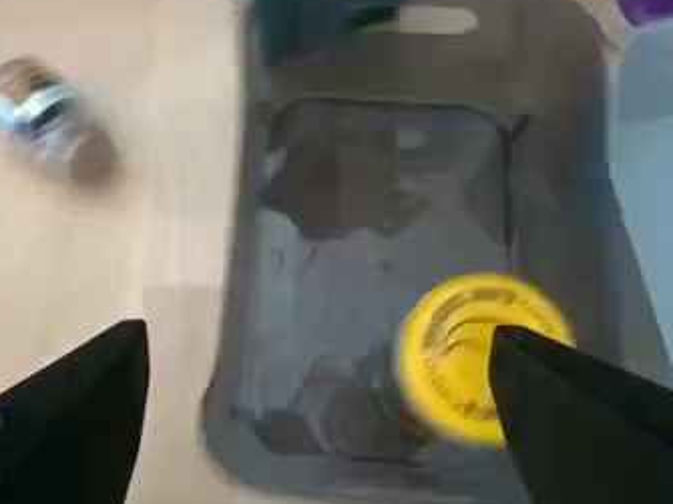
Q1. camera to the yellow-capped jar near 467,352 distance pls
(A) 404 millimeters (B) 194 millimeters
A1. B

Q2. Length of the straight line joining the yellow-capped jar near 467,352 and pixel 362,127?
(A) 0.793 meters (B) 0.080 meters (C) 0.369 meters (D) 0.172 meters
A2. D

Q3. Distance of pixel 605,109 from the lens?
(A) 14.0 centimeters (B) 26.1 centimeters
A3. B

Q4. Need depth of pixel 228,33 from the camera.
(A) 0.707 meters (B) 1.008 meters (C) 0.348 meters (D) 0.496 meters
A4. C

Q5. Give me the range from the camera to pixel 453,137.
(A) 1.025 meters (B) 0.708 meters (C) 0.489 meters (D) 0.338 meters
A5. D

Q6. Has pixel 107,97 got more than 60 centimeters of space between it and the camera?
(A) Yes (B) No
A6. B

